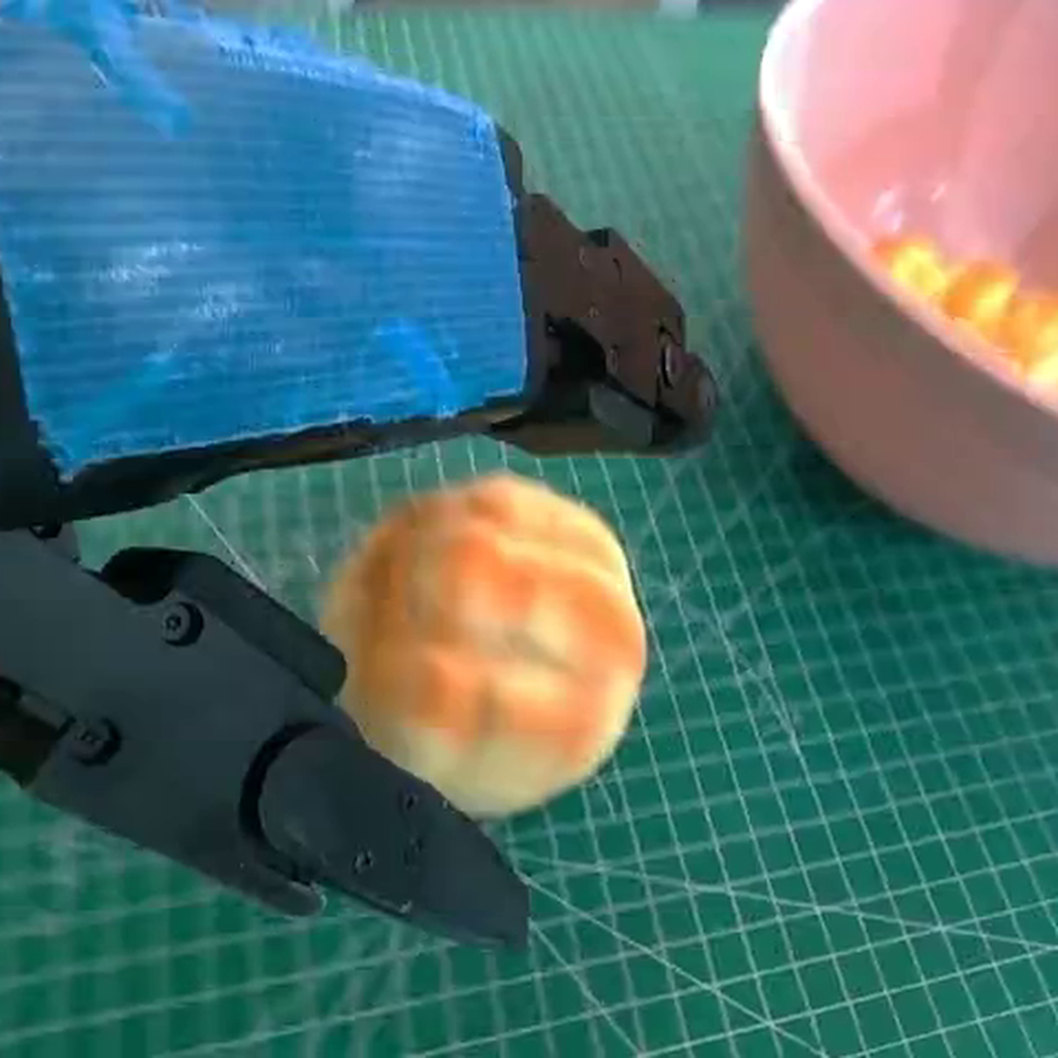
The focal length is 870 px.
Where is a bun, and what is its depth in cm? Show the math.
Pixel: (481, 638)
Endpoints: (444, 485), (533, 806)
Span in pixels = √((533 - 444)² + (806 - 485)²) = 333 px
Actual span ≈ 5.7 cm
Distance = focal length × actual span / span in pixels = 870 × 5.7 / 333 = 14.9 cm
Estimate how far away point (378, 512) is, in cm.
21.3
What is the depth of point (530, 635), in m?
0.14
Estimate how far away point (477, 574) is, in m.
0.14
